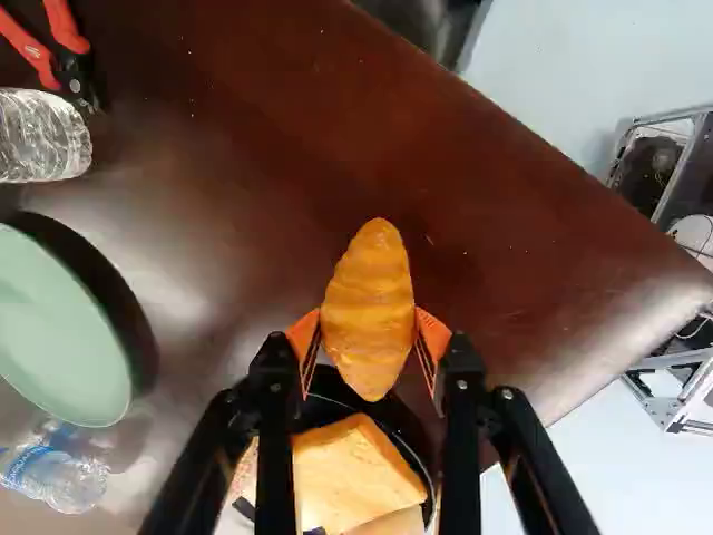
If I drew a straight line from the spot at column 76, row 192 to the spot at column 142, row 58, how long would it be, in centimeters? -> Approximately 13.0 cm.
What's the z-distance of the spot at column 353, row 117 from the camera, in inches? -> Somewhere near 6.4 in.
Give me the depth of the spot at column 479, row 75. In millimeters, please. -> Estimated at 728 mm.
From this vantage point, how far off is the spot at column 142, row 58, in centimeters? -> I'd estimate 17.1 cm.
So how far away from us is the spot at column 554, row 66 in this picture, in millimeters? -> Approximately 691 mm.
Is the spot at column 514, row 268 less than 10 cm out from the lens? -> no
